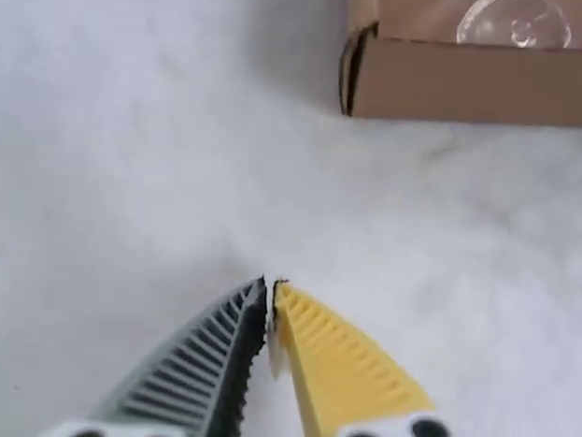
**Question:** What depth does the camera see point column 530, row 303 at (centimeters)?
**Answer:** 16.3 cm

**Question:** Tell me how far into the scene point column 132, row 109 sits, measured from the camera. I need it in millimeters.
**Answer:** 180 mm

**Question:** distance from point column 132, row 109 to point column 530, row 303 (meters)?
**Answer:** 0.179 m

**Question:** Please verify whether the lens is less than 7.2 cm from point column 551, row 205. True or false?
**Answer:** false

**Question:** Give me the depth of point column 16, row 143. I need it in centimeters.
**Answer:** 17.9 cm

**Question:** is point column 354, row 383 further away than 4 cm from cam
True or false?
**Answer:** true

